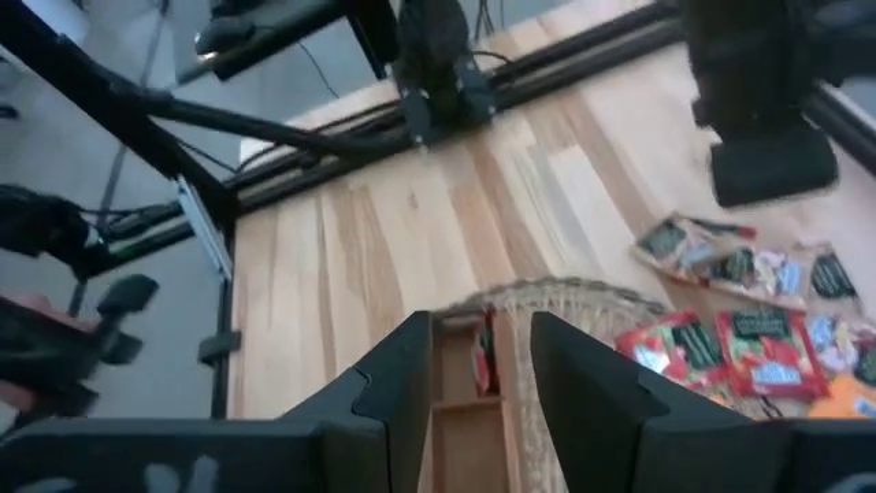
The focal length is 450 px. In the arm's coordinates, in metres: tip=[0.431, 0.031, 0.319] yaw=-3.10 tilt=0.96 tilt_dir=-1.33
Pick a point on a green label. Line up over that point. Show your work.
Green label: pixel (831, 282)
Going straight down, the gripper lands at: (558, 474)
Offset right in the image ≈ 0.257 m
Offset up in the image ≈ 0.143 m
Image right, in the arm's axes = (cos(yaw), sin(yaw)) = (cos(-3.10), sin(-3.10)) = (-0.999, -0.042)
Image up, in the arm's axes = (-sin(yaw), cos(yaw)) = (0.042, -0.999)
Move = offset right × image right + offset up × image up = 0.257 × (-0.999, -0.042) + 0.143 × (0.042, -0.999) = (-0.251, -0.154) m
Target = tip + move = (0.431, 0.031) + (-0.251, -0.154) = (0.180, -0.123) m
Distance to move = √((-0.251)² + (-0.154)²) = 0.294 m
Lined up already (within 0.02 m)? 0.294 ≥ 0.02, so no
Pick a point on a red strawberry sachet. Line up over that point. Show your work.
Red strawberry sachet: pixel (774, 369)
Going straight down, the gripper lands at: (558, 474)
Offset right in the image ≈ 0.186 m
Offset up in the image ≈ 0.072 m
Image right, in the arm's axes = (cos(yaw), sin(yaw)) = (cos(-3.10), sin(-3.10)) = (-0.999, -0.042)
Image up, in the arm's axes = (-sin(yaw), cos(yaw)) = (0.042, -0.999)
Move = offset right × image right + offset up × image up = 0.186 × (-0.999, -0.042) + 0.072 × (0.042, -0.999) = (-0.183, -0.080) m
Target = tip + move = (0.431, 0.031) + (-0.183, -0.080) = (0.248, -0.049) m
Distance to move = √((-0.183)² + (-0.080)²) = 0.200 m
Lined up already (within 0.02 m)? 0.200 ≥ 0.02, so no
